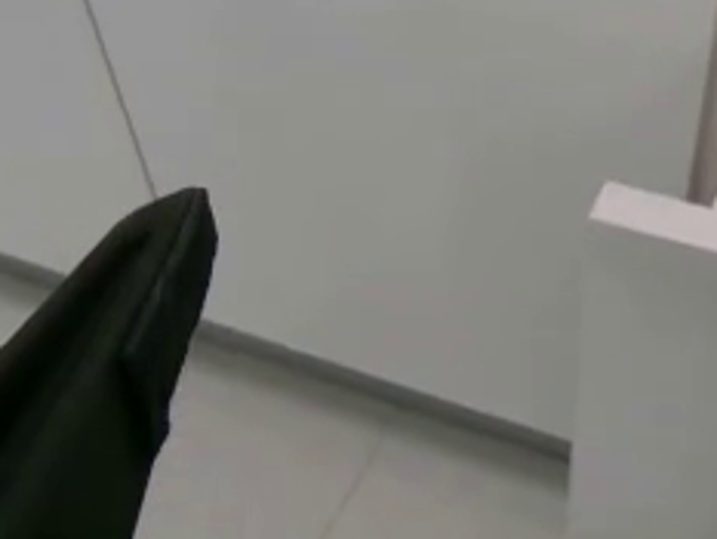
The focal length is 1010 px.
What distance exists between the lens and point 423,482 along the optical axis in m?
0.82

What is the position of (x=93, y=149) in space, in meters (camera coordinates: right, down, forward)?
(-0.183, -0.085, 0.758)

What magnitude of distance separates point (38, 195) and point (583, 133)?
47.0 cm

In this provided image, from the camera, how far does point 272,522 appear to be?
2.704ft

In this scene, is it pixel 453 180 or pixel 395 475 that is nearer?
pixel 453 180

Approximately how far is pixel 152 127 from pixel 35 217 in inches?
7.57

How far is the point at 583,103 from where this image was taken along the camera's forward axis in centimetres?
52.4

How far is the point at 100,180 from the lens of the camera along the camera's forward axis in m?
0.78

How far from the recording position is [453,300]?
0.68 m

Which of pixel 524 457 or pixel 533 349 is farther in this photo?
pixel 524 457

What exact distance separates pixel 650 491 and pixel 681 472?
0.02m

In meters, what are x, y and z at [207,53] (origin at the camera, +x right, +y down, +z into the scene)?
(-0.088, -0.131, 0.639)

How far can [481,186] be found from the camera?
1.961 ft

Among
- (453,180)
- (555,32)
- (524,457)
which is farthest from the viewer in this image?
(524,457)

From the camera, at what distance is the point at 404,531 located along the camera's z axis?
801 millimetres

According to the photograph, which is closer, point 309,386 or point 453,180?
point 453,180

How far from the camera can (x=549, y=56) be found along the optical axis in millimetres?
517

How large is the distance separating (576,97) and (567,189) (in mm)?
63

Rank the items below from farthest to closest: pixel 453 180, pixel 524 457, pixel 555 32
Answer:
pixel 524 457 > pixel 453 180 > pixel 555 32

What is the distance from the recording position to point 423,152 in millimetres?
604

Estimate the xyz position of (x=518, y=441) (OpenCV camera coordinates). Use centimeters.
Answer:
(13.4, 14.4, 82.6)

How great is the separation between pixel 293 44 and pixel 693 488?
347mm

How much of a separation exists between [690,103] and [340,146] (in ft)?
0.75
